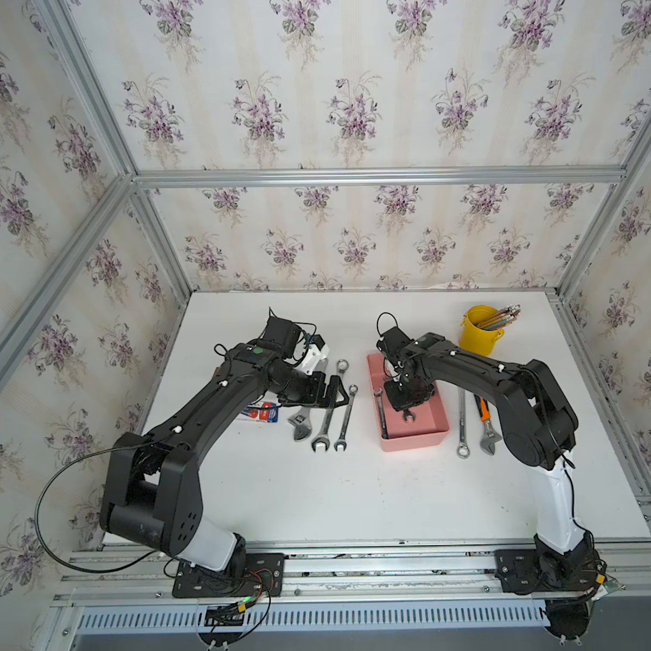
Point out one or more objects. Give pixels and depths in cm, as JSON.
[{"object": "colored pencils bunch", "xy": [503, 318], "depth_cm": 96.3}, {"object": "aluminium rail frame", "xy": [331, 588], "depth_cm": 73.4}, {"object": "small circuit board", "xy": [231, 614], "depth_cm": 72.2}]
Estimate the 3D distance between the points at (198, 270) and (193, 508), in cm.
88.6
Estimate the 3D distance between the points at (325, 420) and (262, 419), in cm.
15.0
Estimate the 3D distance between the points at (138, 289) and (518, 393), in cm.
94.8
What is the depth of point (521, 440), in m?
0.55
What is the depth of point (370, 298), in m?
1.23
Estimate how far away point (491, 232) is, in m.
1.12
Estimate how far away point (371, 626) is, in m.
0.70
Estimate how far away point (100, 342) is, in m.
0.88
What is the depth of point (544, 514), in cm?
63.0
